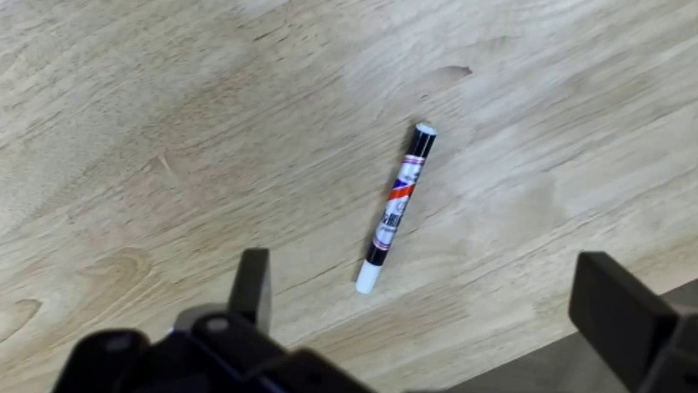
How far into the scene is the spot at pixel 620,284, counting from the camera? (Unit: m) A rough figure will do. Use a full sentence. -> Measured from the camera, the spot at pixel 620,284 is 0.14 metres away.
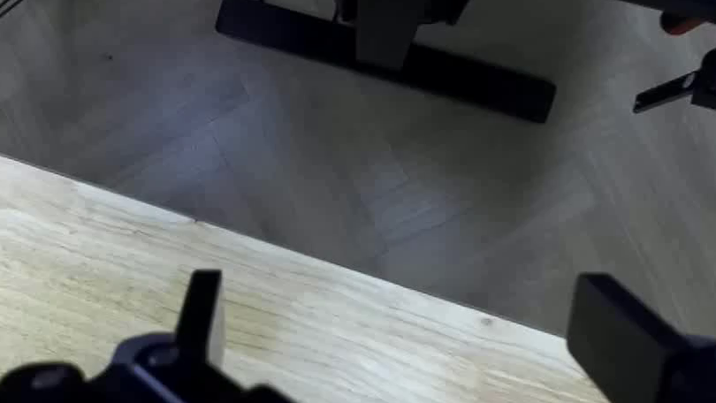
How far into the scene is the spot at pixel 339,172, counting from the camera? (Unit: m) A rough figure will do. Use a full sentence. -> Measured from the camera, the spot at pixel 339,172 is 1.29 metres away.
